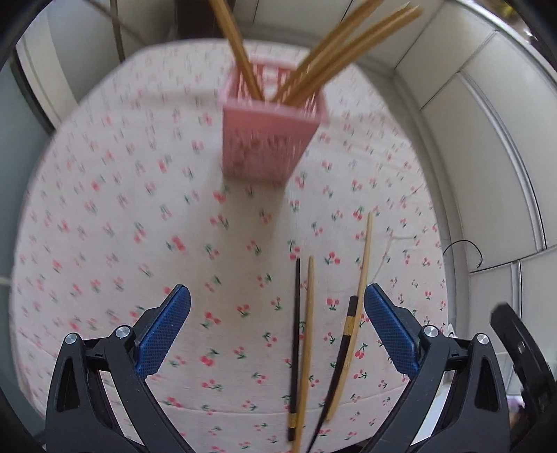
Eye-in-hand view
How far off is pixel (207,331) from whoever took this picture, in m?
0.163 metres.
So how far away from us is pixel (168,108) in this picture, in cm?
21.9 centimetres.
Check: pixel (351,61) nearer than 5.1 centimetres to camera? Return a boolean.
False
